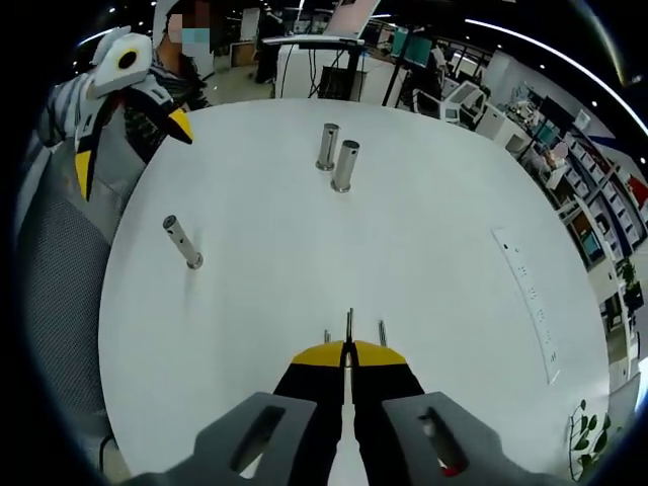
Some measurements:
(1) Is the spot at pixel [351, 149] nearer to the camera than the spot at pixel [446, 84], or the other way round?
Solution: spot at pixel [351, 149]
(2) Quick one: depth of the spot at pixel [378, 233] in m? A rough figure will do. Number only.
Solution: 0.24
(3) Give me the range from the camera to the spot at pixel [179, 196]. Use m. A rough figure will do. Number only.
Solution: 0.22
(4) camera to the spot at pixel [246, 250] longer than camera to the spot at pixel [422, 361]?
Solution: yep
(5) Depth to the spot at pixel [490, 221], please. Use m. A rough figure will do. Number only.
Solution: 0.31
